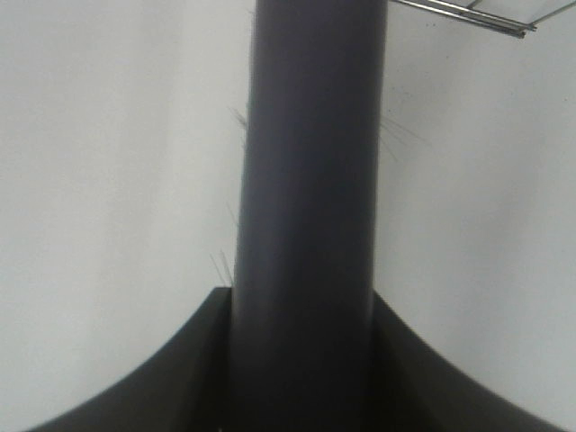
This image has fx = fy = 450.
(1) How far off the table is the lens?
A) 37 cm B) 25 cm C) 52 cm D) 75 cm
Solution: B)
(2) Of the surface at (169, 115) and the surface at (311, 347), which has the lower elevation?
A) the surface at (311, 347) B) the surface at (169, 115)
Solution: B)
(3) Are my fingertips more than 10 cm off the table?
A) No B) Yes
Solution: B)
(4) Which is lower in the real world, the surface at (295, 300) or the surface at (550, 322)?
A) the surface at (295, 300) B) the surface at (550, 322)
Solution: B)
